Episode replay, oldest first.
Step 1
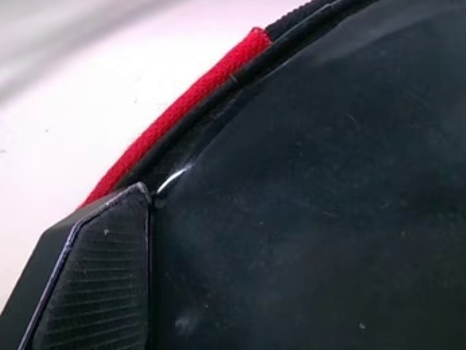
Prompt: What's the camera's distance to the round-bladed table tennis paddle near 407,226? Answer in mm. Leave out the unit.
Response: 94

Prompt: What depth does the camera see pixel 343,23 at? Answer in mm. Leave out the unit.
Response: 112

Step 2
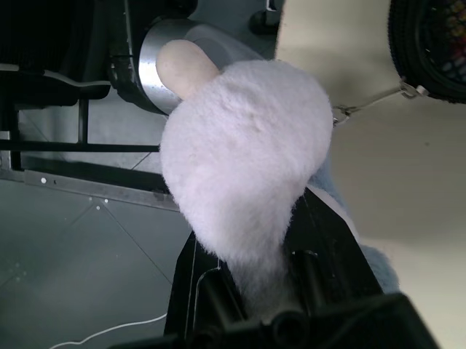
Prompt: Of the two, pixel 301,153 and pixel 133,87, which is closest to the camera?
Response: pixel 301,153

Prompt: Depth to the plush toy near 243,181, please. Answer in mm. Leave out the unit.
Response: 61

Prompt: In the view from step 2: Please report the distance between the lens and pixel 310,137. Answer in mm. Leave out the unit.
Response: 67

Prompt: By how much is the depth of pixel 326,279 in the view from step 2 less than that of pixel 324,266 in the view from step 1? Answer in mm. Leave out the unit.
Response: 35

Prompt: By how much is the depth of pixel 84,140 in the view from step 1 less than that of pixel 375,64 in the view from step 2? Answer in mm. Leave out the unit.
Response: 22

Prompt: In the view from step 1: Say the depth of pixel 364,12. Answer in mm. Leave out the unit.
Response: 113

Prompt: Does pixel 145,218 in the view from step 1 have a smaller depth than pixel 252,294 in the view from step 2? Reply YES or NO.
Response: NO.

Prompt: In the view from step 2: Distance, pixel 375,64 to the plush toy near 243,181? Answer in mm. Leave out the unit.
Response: 124

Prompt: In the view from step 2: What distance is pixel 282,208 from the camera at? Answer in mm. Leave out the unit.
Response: 65

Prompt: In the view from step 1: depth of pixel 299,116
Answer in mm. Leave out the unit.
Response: 106

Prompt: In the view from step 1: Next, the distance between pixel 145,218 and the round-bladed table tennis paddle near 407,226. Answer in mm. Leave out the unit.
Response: 47

